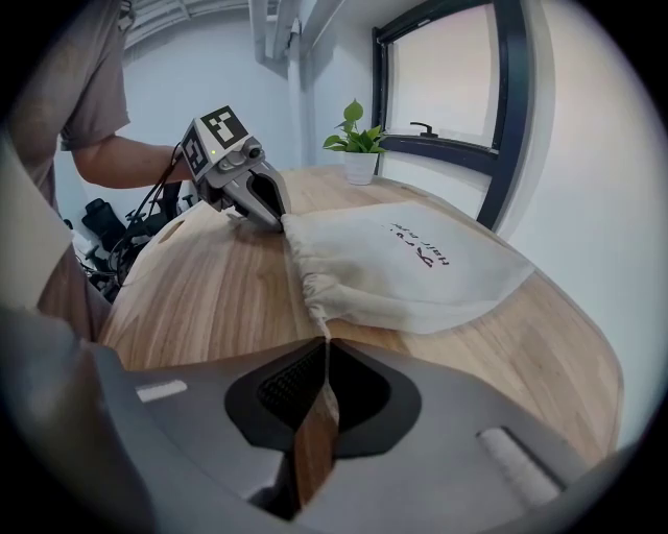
Query: Judging from the image, how far is the bag at (418,266) from the plant at (357,147)? A rough figure will do.
Result: 16 inches
Query: Could you work out the distance between the spot at pixel (433,332) and the spot at pixel (232,300)? A rough figure will do.
Result: 8 inches
Query: From the camera, how far is the bag at (418,266)? A rough figure will do.
Result: 6 inches
